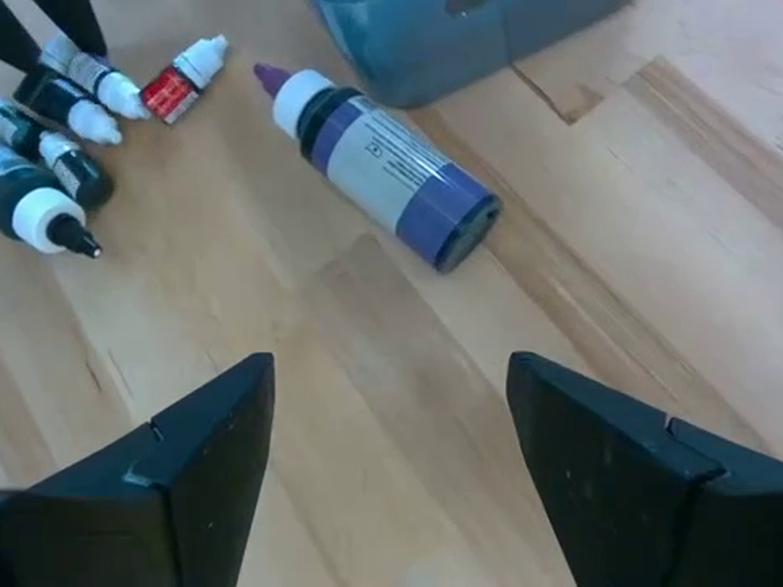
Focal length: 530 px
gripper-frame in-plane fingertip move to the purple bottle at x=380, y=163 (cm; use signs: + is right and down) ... (-0.1, -3.2)
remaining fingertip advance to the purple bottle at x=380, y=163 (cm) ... 10.1
